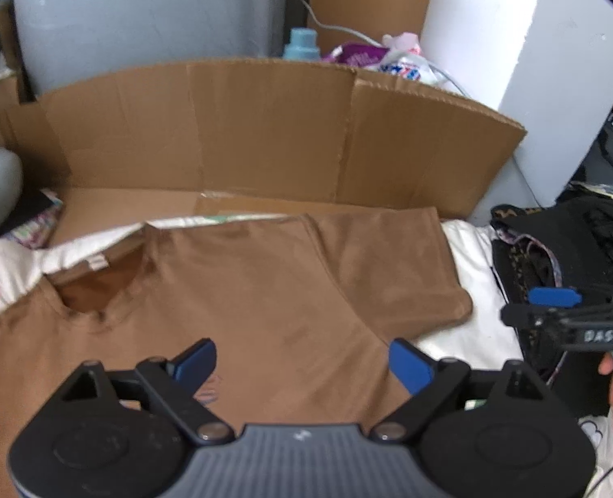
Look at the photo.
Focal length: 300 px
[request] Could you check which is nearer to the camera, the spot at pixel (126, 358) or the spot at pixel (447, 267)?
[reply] The spot at pixel (126, 358).
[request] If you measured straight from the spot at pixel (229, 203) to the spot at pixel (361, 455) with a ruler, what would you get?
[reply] 43.6 cm.
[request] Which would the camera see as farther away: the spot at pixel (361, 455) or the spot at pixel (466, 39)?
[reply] The spot at pixel (466, 39).
